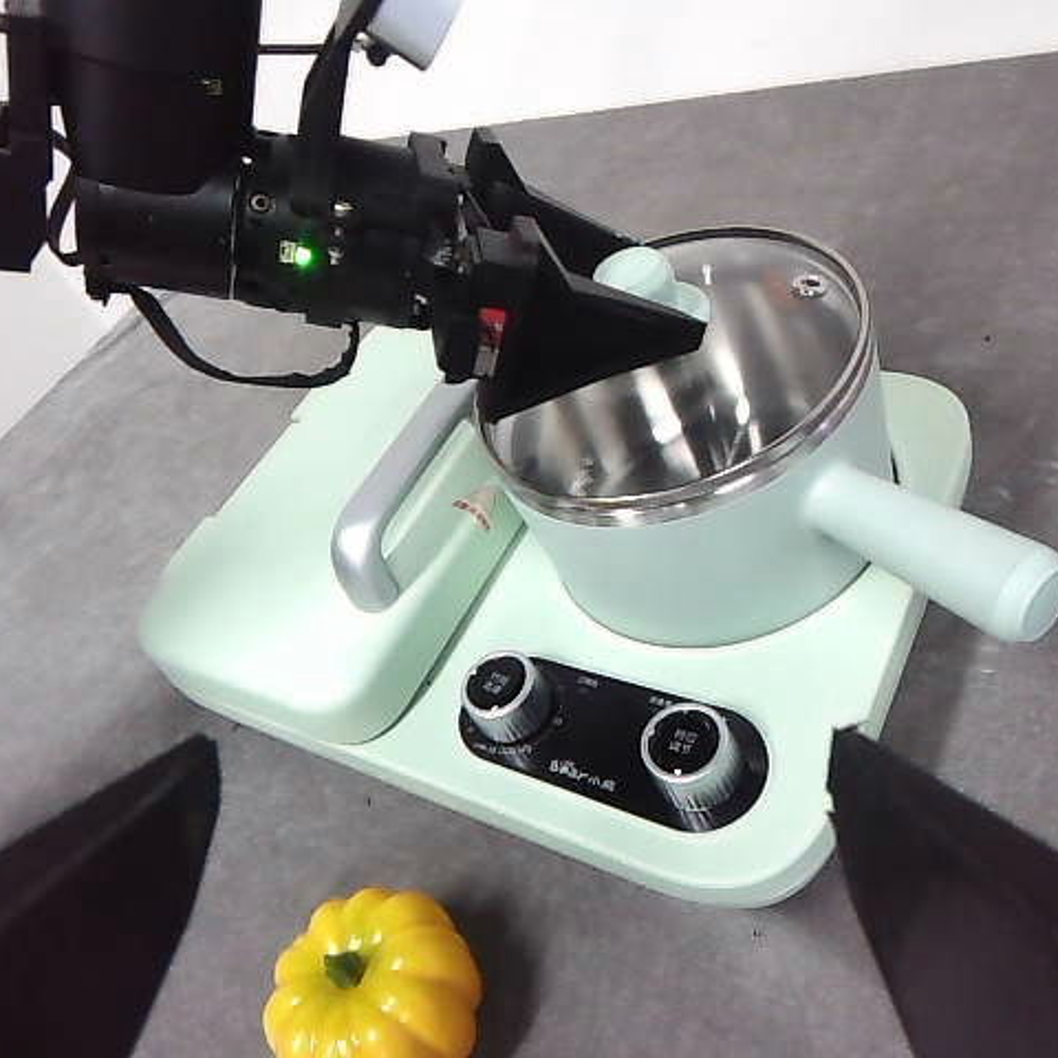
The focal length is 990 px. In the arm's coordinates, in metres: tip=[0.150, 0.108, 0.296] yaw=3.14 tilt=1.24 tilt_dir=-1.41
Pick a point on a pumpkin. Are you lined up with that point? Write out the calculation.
Pumpkin: at (375, 981)
Where the gripper would land if it went straight down: below the picture
Offset right in the picture ~ -0.156 m
Offset up in the picture ~ 0.087 m
Picture right, in the arm's axes = (cos(yaw), sin(yaw)) = (cos(3.14), sin(3.14)) = (-1.000, 0.002)
Picture up, in the arm's axes = (-sin(yaw), cos(yaw)) = (-0.002, -1.000)
Move = offset right * picture right + offset up * picture up = -0.156 * (-1.000, 0.002) + 0.087 * (-0.002, -1.000) = (0.156, -0.087) m
New position = tip + move = (0.150, 0.108) + (0.156, -0.087) = (0.306, 0.021) m
Distance to move = sqrt(0.156**2 + (-0.087)**2) = 0.179 m
Lined up (within 0.02 m)? 0.179 >= 0.02, so no
